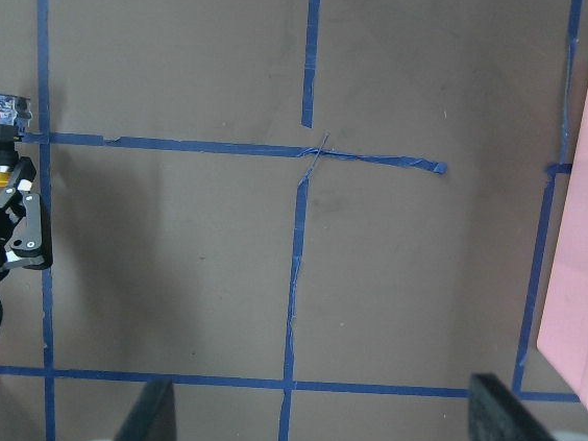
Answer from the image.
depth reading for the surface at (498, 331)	49.1 centimetres
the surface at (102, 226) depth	45.9 centimetres
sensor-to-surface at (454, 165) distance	45.9 centimetres
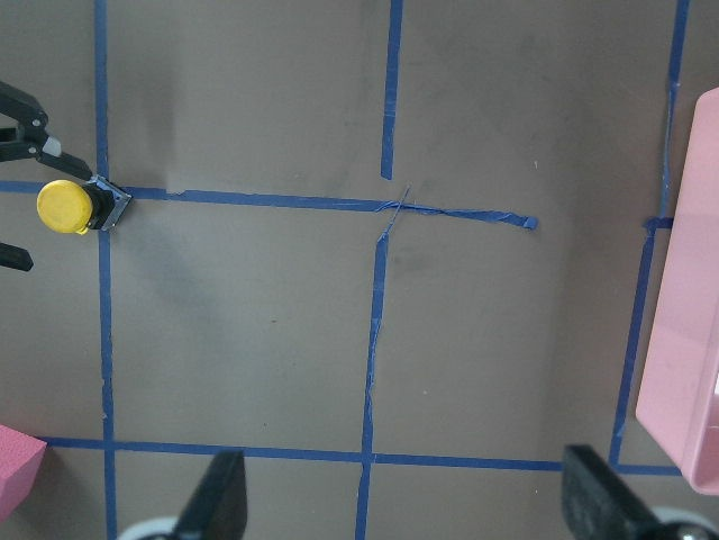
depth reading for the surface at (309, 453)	49.1 centimetres
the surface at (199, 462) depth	49.1 centimetres
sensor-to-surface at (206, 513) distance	11.3 centimetres
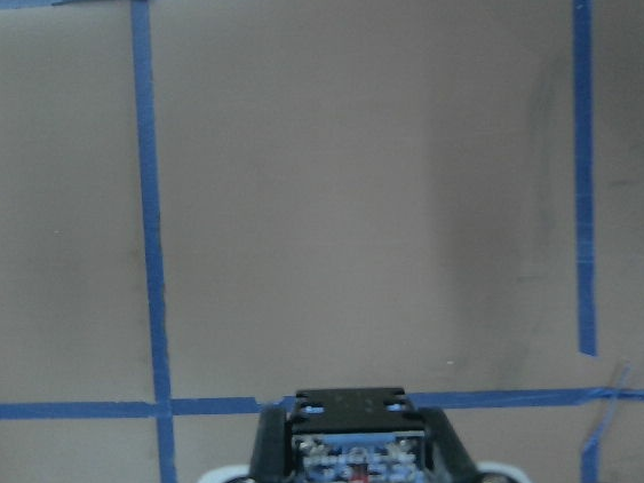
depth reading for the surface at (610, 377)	29.9 centimetres
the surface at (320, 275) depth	30.0 centimetres
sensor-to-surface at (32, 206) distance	30.3 centimetres
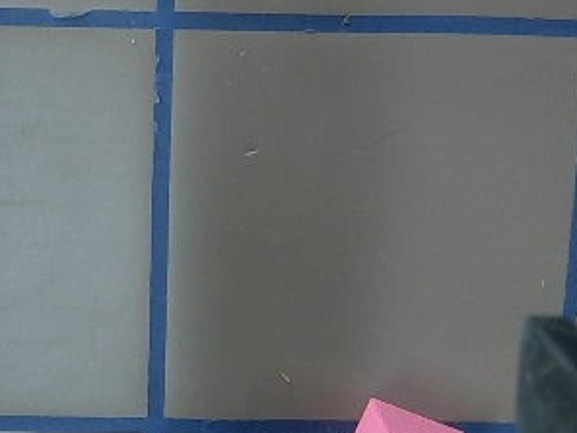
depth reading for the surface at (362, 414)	55.4 centimetres
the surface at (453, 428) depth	56.1 centimetres
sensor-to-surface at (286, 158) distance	51.1 centimetres
